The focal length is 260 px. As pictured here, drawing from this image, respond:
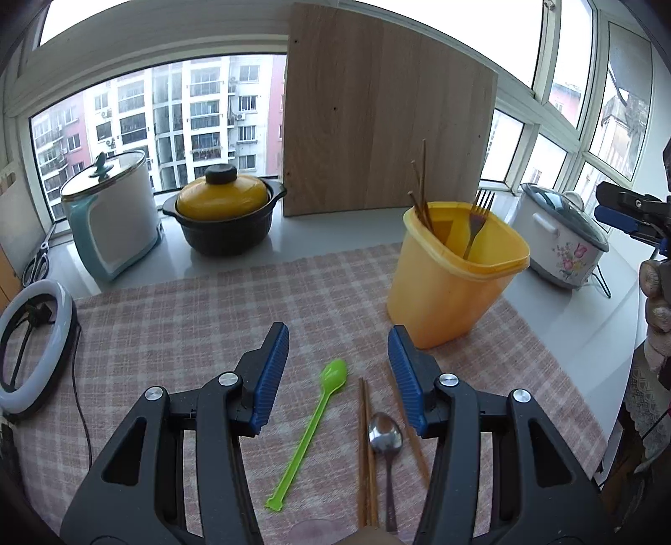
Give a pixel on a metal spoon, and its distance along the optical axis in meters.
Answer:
(386, 436), 0.199 meters

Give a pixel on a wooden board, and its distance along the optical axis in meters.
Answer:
(386, 112), 0.434 meters

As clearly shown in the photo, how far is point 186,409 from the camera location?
0.063 meters

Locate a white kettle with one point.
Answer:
(111,218)

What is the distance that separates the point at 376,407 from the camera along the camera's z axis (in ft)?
0.753

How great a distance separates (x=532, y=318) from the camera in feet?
1.135

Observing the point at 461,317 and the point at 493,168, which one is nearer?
the point at 461,317

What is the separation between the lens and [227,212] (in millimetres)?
326

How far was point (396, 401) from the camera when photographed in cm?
23.7

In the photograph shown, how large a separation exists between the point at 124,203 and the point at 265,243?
0.789ft

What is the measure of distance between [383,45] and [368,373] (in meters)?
0.534

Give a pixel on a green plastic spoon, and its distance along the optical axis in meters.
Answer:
(315, 424), 0.210 meters

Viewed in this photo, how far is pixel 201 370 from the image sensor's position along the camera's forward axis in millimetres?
231

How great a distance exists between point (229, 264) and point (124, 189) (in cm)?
20.2

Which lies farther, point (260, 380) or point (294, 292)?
point (294, 292)

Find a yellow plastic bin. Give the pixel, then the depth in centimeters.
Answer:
[453, 285], 21.0 centimeters

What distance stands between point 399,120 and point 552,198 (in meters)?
0.430

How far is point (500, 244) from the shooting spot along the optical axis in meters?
0.277

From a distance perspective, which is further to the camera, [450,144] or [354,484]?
[450,144]

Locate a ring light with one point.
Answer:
[35,343]

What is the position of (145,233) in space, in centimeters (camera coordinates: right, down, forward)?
(-30.8, -5.0, 33.1)

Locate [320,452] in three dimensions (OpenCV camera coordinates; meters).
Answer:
(-0.015, 0.170, 0.189)

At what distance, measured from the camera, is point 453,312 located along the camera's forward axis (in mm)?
236
